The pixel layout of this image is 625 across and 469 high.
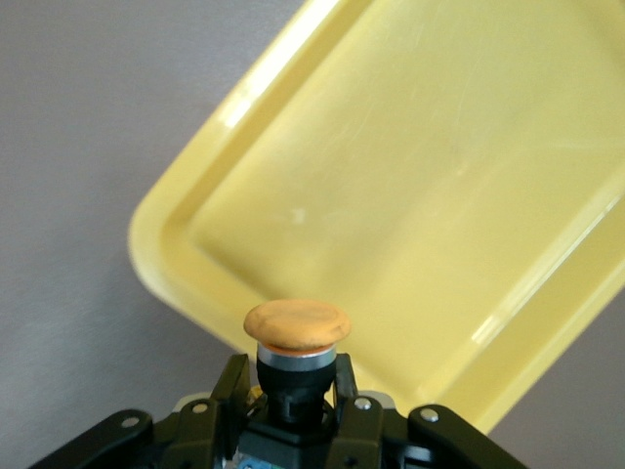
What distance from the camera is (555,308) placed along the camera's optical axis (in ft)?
0.843

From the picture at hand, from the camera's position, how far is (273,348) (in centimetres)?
12.7

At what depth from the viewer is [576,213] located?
0.261 meters

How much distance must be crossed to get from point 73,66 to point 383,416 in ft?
0.697

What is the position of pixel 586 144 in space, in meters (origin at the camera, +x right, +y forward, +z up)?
(0.181, 0.250, 0.061)

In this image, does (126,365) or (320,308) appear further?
(126,365)

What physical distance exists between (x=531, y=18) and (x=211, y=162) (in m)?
0.207

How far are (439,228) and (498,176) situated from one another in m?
0.051

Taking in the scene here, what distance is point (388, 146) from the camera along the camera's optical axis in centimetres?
22.6

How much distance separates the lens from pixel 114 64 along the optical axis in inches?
7.52

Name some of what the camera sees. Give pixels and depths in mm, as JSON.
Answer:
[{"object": "yellow tray", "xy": [410, 194], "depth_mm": 236}]

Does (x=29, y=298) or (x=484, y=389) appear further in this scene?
(x=484, y=389)

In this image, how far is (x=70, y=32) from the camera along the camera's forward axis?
18.4 centimetres

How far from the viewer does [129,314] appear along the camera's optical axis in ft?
0.728

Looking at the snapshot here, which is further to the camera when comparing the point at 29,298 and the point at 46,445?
the point at 46,445

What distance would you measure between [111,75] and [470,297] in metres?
0.255

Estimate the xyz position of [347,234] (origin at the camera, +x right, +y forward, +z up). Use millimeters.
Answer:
(20, 234, 1)

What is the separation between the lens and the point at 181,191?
187mm
